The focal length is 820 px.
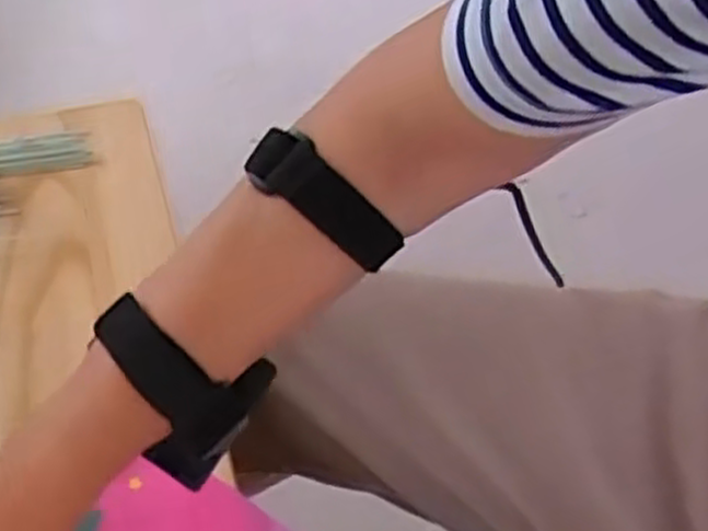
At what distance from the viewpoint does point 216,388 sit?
1.125 feet

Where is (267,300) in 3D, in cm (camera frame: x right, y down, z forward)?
(-3.7, 1.4, 33.9)

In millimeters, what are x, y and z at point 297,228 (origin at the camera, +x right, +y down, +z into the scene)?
(-25, -15, 339)

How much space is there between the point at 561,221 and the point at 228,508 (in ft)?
0.889

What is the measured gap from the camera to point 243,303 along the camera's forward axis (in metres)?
0.336

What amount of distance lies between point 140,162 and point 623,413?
348mm

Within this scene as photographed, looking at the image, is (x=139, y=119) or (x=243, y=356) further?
(x=139, y=119)

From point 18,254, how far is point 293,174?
27.2 cm

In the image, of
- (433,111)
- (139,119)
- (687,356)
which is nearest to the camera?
(433,111)

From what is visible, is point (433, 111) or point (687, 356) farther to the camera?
point (687, 356)

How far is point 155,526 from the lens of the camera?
41.1 cm

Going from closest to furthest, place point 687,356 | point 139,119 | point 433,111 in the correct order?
1. point 433,111
2. point 687,356
3. point 139,119

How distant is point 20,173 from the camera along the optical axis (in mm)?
564

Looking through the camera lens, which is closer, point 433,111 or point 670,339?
point 433,111

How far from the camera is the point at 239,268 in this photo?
0.334 m

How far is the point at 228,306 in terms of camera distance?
1.094ft

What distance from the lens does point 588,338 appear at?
1.742 ft

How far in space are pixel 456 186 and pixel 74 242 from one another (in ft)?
0.948

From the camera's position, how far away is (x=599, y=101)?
0.293 metres

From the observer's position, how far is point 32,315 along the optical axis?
484 mm

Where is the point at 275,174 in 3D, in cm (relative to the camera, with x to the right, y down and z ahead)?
(-3.3, -3.5, 32.6)

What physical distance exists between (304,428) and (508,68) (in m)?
0.291

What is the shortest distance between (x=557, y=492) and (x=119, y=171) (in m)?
0.352
